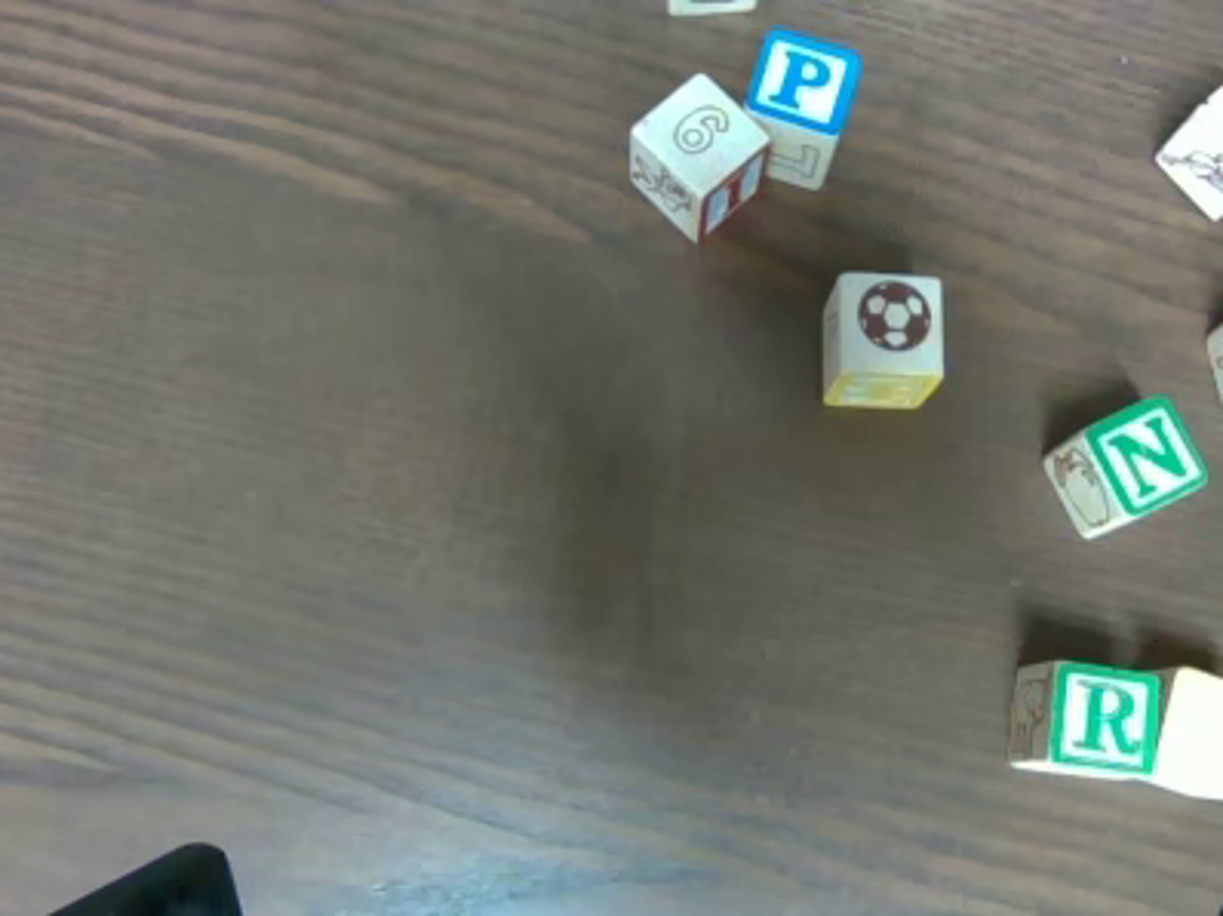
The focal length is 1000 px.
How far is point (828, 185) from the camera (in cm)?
32.3
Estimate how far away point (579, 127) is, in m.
0.320
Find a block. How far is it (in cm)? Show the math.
Location: (699, 149)
Edges: (653, 112), (742, 201)
Span in the image = sqrt((742 - 653)^2 + (201 - 112)^2) = 126 px
True span ≈ 3.7 cm
Distance = focal length * true span / span in the image = 1000 * 3.7 / 126 = 29.4 cm
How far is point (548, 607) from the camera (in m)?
0.291
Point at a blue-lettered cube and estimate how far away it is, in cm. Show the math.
Location: (809, 72)
Edges: (751, 95), (842, 123)
Span in the image = sqrt((842 - 751)^2 + (123 - 95)^2) = 95 px
True span ≈ 2.8 cm
Distance = focal length * true span / span in the image = 1000 * 2.8 / 95 = 29.5 cm
